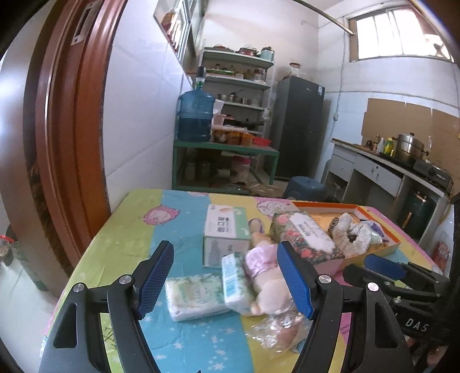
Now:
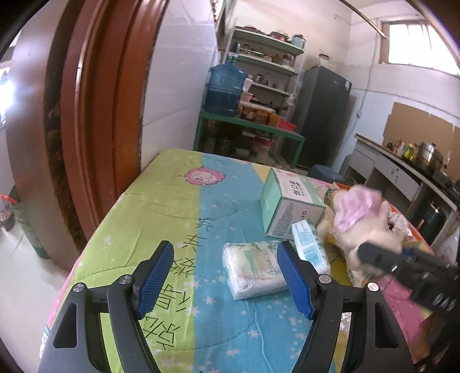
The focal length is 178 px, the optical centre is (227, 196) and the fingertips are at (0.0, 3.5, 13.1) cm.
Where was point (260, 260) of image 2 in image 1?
[191, 291]
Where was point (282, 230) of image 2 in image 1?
[216, 262]
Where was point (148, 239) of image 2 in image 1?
[109, 274]
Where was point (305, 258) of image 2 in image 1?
[226, 288]
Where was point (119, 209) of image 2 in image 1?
[90, 251]
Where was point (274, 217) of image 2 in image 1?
[204, 252]
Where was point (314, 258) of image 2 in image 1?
[231, 288]
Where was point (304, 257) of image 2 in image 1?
[225, 287]
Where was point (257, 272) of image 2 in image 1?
[187, 301]
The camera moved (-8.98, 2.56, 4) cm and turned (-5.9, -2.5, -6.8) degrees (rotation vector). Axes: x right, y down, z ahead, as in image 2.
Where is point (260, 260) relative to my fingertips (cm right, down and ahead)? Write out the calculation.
Same point in image 1: (191, 291)
Lens distortion: too large to triangulate
Depth by eye ≈ 16.6 cm
Right of the camera ≈ 3.3 cm
Down from the camera ≈ 6.3 cm
From the fingertips = (right, down, depth) − fingertips = (3.3, 6.3, 16.6) − (0.0, 3.5, 13.1) = (3.3, 2.8, 3.5) cm
If I closed now, would that point be between the fingertips? no
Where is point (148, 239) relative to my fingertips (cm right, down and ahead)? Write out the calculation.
Same point in image 1: (109, 274)
Lens distortion: too large to triangulate
Depth by eye ≈ 18.5 cm
Right of the camera ≈ -9.0 cm
Down from the camera ≈ 4.9 cm
From the fingertips = (right, down, depth) − fingertips = (-9.0, 4.9, 18.5) − (0.0, 3.5, 13.1) = (-9.0, 1.4, 5.4) cm
If I closed now, would that point be between the fingertips? no
